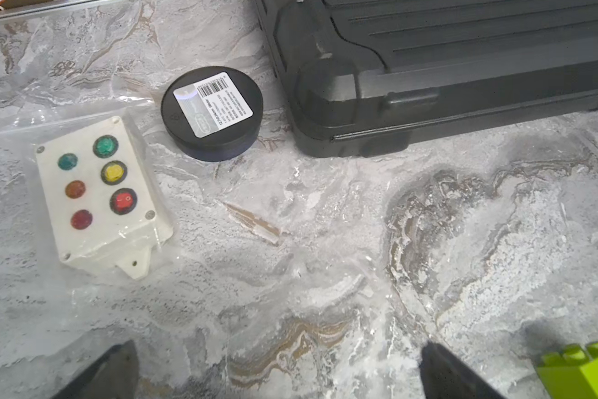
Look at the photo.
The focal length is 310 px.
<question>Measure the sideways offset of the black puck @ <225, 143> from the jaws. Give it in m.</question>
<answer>I'd say 0.040 m to the left.</answer>
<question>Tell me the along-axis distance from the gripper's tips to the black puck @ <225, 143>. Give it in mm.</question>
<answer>It's 162 mm.</answer>
